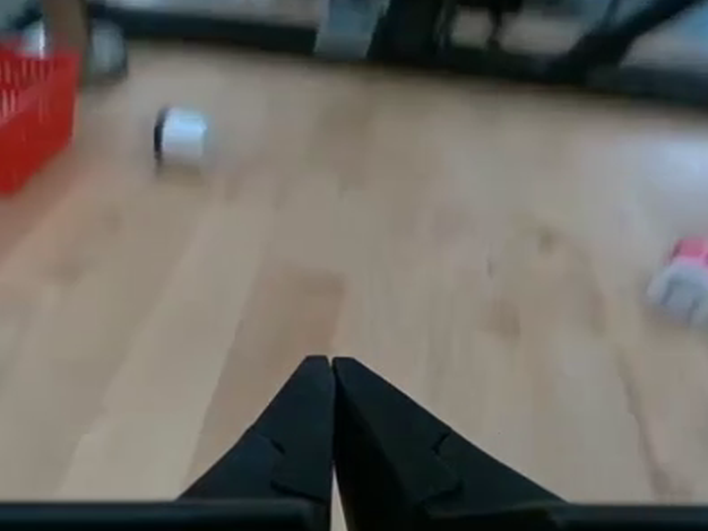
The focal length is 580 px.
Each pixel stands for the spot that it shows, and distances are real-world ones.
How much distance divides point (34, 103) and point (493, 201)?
296mm

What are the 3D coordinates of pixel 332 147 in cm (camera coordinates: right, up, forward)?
(-1.7, 8.5, 42.2)

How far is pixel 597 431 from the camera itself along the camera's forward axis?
0.265 meters

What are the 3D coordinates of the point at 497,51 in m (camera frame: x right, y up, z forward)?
(0.123, 0.187, 0.531)

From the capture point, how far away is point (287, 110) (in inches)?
18.05

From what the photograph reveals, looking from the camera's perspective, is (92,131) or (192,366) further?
(92,131)

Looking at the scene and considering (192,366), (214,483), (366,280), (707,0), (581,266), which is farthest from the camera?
(707,0)

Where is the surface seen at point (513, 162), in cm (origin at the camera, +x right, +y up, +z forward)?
(11.1, 7.3, 43.4)

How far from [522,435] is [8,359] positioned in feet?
0.762

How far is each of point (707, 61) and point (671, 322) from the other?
35.8 centimetres

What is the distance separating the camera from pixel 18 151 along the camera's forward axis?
0.334 metres

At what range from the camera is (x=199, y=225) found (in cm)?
33.9

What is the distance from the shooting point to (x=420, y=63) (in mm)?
529

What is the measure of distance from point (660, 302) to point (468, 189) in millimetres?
132

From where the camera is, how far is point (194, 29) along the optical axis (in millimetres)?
533

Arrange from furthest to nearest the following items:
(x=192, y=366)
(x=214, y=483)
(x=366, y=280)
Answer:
1. (x=366, y=280)
2. (x=192, y=366)
3. (x=214, y=483)

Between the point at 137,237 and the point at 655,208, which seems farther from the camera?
the point at 655,208

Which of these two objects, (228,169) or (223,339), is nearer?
(223,339)

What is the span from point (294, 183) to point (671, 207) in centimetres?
24.7

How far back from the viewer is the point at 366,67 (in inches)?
21.08

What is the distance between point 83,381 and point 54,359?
21 millimetres

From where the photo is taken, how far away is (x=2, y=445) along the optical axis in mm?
216

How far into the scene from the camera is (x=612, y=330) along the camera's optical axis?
31.4cm
